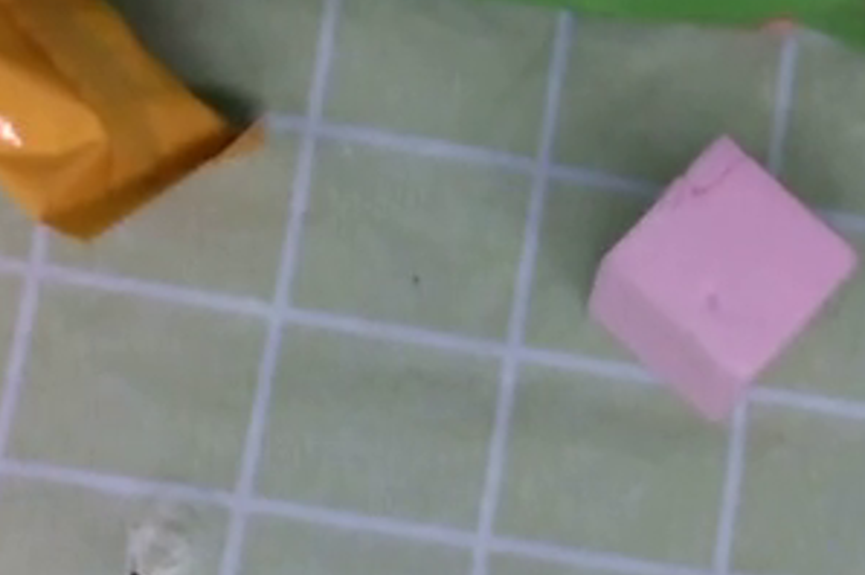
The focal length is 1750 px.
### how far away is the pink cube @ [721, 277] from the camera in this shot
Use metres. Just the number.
0.327

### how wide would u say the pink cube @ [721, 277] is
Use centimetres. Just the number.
4.5

